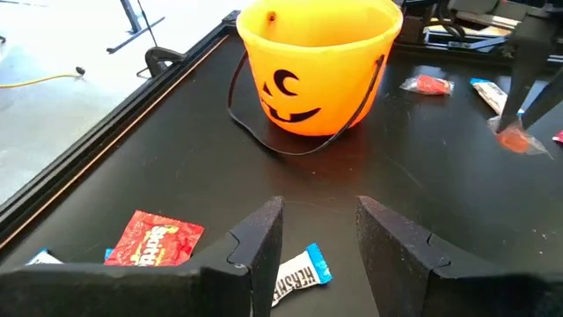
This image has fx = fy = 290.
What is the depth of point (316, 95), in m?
0.298
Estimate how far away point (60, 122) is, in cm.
182.6
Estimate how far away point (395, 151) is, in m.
0.350
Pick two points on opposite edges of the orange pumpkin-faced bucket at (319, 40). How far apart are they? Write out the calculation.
True size ≈ 14.0 cm
Edge pixels: (251, 67), (383, 67)
Apparent size = 383 - 251 = 132 px
